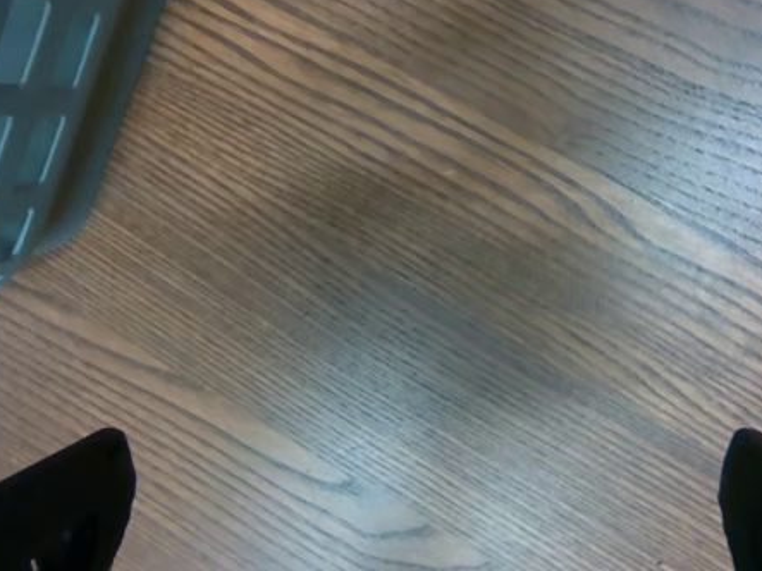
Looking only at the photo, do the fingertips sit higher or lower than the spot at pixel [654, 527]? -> higher
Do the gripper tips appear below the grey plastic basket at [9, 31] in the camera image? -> yes
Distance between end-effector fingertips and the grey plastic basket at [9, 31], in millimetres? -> 168
